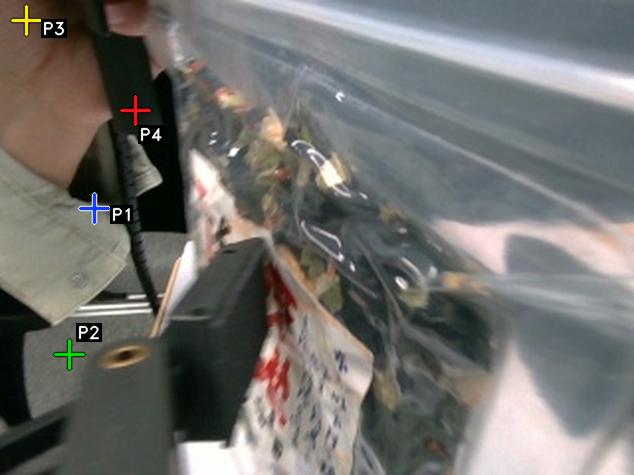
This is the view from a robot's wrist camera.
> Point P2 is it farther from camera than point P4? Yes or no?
Yes
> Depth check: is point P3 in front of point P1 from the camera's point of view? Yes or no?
Yes
